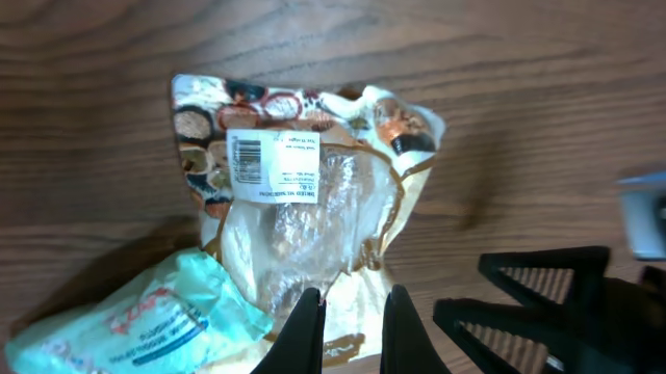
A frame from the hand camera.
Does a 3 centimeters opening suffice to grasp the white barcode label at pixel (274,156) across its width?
no

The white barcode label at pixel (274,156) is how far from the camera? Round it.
The white barcode label at pixel (274,156) sits about 19 centimeters away.

